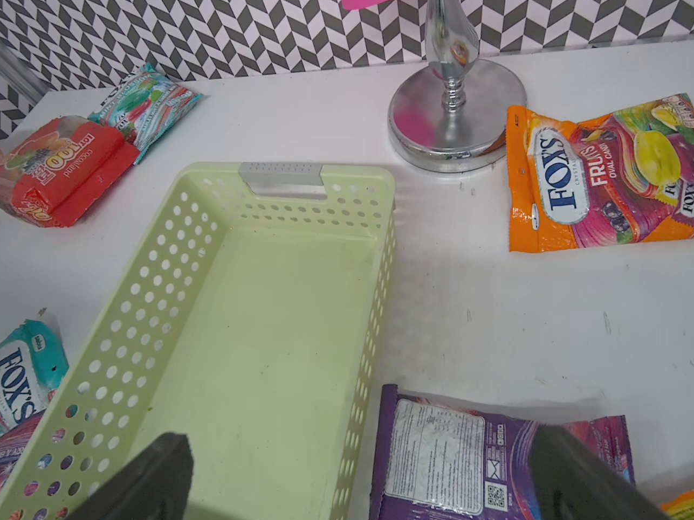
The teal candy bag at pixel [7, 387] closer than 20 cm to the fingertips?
Nope.
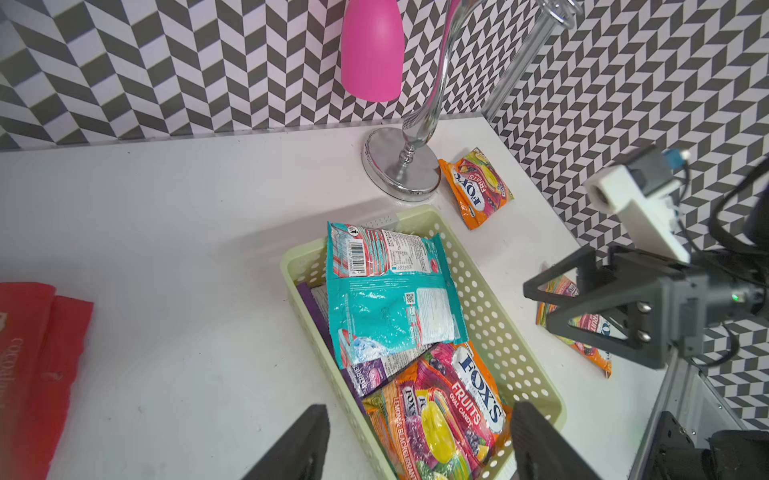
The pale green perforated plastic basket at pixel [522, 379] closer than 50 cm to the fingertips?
Yep.
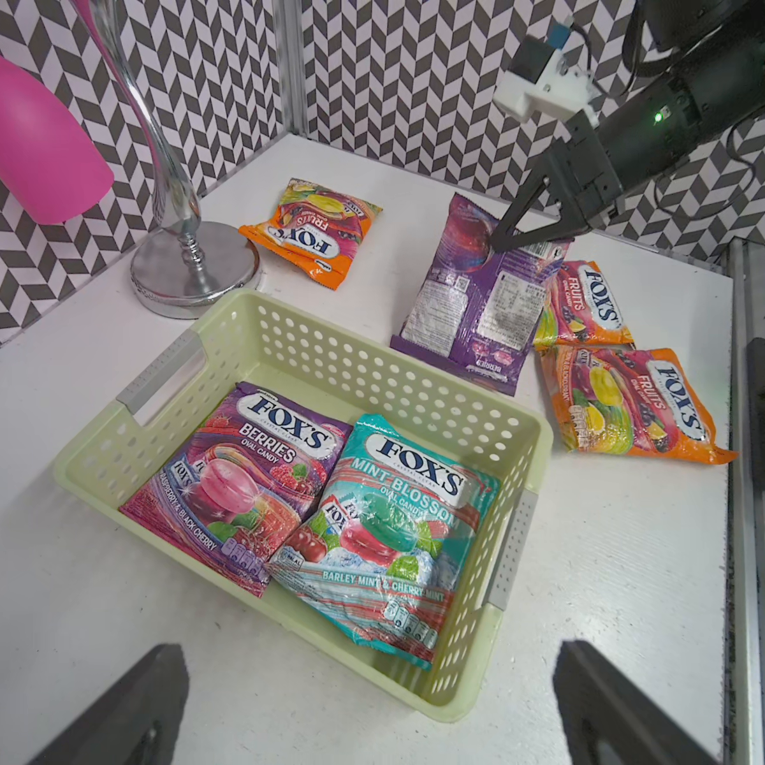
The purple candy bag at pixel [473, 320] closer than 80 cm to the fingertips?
Yep.
